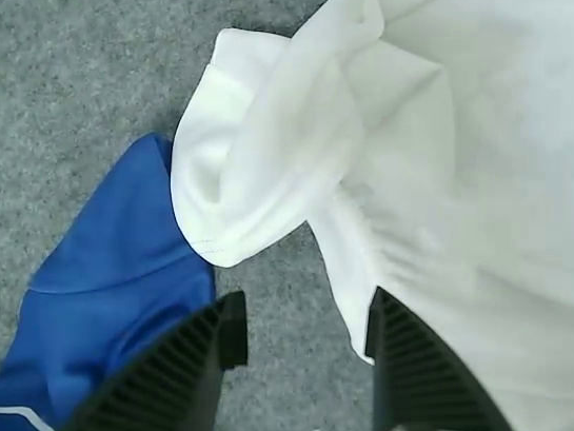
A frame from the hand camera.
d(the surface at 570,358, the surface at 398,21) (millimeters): 169
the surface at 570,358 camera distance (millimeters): 212
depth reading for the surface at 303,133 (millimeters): 190
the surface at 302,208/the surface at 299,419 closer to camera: surface at 302,208
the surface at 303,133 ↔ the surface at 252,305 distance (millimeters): 94
